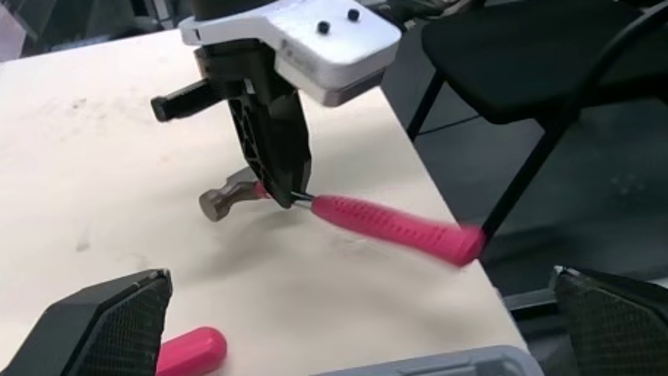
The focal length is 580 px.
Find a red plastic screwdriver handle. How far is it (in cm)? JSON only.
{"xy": [455, 243], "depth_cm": 29.0}
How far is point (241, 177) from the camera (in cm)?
36.4
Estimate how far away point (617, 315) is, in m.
0.084
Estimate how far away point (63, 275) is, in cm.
36.8
